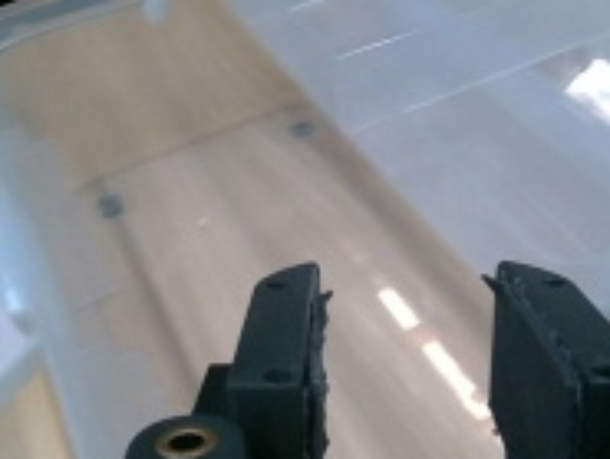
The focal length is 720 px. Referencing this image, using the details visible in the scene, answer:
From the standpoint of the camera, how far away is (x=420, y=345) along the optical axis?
0.313 meters

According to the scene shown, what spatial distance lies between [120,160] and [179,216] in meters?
0.067

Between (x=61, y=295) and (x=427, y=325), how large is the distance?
6.20 inches

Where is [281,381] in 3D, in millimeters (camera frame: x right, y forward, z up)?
(-2, 75, -16)

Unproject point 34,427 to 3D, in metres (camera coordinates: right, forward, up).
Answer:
(-0.115, 0.308, -0.085)

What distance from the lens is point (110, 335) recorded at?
1.112 ft

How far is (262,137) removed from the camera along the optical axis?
17.04 inches

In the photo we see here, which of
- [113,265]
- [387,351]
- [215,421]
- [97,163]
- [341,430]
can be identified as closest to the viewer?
[215,421]

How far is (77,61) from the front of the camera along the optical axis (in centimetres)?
51.4

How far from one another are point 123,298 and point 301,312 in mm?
278

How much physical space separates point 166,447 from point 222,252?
0.301m

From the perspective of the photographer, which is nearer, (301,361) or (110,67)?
(301,361)

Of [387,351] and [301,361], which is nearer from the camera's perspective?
[301,361]

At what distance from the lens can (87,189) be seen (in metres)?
0.418

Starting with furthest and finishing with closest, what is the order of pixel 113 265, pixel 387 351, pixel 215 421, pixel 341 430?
pixel 113 265
pixel 387 351
pixel 341 430
pixel 215 421

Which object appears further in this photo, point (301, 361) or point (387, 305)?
point (387, 305)

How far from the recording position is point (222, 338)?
32.9cm

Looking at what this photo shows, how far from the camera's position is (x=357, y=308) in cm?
33.2

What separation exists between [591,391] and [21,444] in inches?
11.28

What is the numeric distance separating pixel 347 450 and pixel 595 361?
222mm

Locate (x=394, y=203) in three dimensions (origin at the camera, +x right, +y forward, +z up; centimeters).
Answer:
(4.8, 37.8, 1.4)

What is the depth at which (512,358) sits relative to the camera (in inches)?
3.48

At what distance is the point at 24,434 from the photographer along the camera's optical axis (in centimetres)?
30.6
